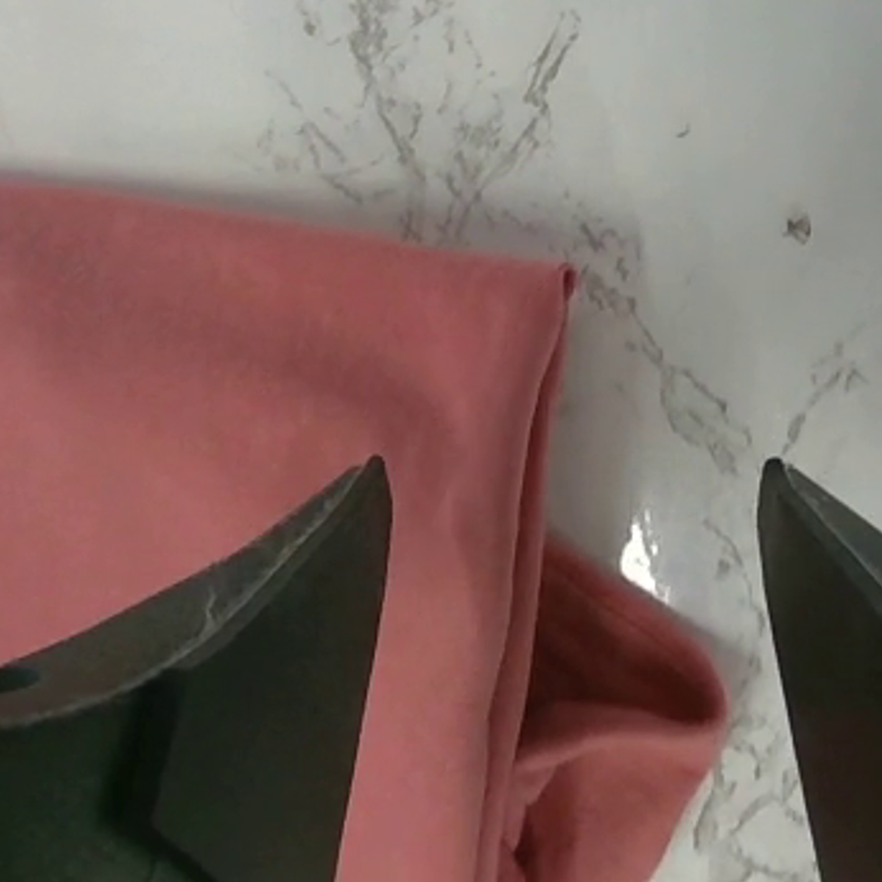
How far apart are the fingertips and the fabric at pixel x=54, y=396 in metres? 0.120 metres
